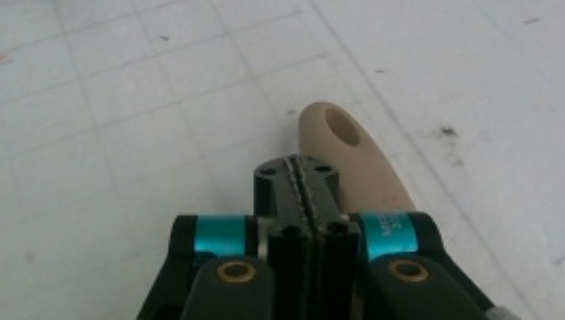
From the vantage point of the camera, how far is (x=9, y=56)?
0.137 metres

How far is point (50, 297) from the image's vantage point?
0.102m

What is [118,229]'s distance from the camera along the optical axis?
0.366ft

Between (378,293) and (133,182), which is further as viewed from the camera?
(133,182)

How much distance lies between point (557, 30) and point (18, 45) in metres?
0.172

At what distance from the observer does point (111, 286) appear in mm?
104

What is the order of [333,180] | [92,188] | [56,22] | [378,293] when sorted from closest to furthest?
[378,293] → [333,180] → [92,188] → [56,22]

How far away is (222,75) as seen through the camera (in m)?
0.139

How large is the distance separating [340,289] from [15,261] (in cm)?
7.9

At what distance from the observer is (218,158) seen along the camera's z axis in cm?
12.4

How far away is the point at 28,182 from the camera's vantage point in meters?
0.116

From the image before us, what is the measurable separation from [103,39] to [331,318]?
0.114 meters

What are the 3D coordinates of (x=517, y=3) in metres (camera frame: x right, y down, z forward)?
(0.078, -0.052, 0.164)

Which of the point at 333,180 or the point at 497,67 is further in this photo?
the point at 497,67

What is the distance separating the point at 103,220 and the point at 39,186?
0.81 inches

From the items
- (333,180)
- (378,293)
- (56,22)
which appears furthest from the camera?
(56,22)

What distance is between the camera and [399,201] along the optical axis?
0.309 ft

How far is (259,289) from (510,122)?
10.4cm

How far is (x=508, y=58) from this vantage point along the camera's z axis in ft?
0.493

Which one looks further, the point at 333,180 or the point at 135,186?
the point at 135,186

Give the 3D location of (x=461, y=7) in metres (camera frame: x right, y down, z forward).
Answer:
(0.059, -0.051, 0.161)

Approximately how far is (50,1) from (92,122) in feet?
0.179

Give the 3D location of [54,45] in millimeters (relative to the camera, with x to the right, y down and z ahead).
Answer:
(-71, -36, 141)
